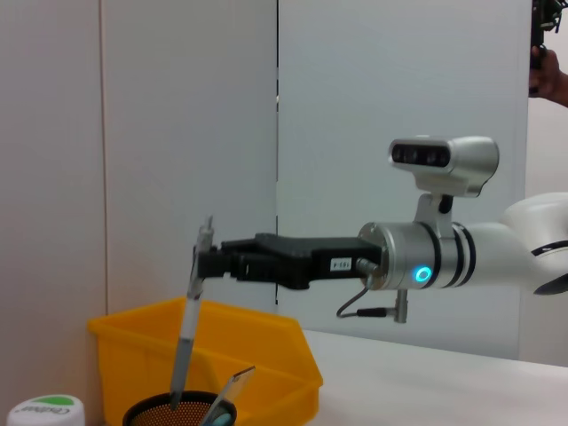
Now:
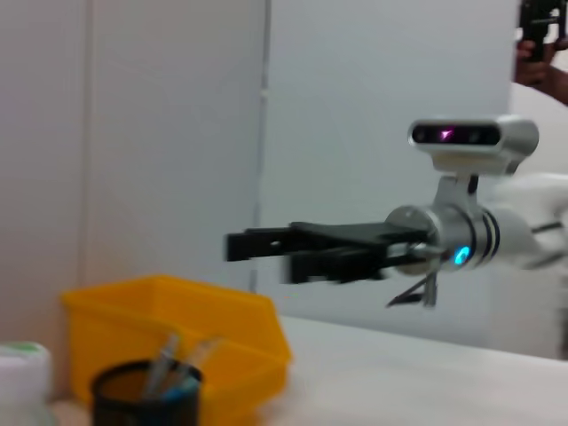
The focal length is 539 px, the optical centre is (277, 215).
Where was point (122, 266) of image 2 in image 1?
[147, 291]
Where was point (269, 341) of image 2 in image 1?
[298, 364]
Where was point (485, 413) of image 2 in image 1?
out of view
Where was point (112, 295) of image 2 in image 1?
[138, 321]
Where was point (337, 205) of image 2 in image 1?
[360, 218]
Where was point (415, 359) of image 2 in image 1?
[448, 375]
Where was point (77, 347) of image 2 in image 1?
[106, 376]
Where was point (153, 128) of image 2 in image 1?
[174, 151]
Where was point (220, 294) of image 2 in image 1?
[246, 316]
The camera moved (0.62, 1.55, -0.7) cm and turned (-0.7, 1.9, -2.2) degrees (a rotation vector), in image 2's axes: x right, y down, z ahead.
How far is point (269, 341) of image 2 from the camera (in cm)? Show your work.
In image 1: (298, 364)
Lens distortion: small
With the camera's turn undone = (298, 364) rotated by (0.7, -1.9, 2.2) degrees = (274, 357)
Parallax in y = 357 - 341 = 16 px
Pixels from centre = 357 - 215 = 142 px
Depth = (focal length * move down - pixels from centre * move ahead) / parallax = (539 * 1.55 - 142 * (-0.7)) / 16 = (835.45 - (-99.4)) / 16 = 934.85 / 16 = 58.4 cm
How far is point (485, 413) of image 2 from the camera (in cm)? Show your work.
In image 1: out of view, so can't triangulate
Depth ~ 60.5 cm
